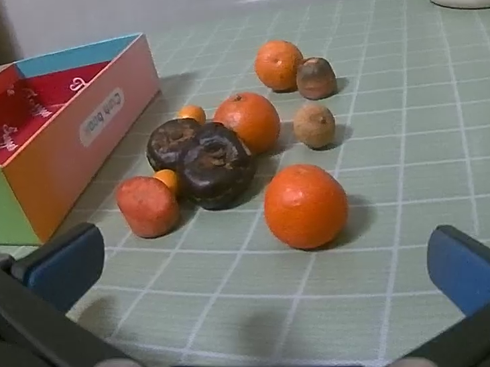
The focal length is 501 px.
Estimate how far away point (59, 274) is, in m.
0.105
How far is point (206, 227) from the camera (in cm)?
26.6
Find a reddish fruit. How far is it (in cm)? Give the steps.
Pixel: (146, 206)
Endpoints: (136, 177), (161, 236)
Size in the image = sqrt((161 - 136)^2 + (236 - 177)^2) = 64 px
True size: about 3.6 cm
Distance = focal length * true size / size in the image = 501 * 3.6 / 64 = 28.2 cm
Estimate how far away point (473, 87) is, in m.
0.336
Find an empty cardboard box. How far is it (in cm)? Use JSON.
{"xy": [25, 186], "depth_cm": 27.1}
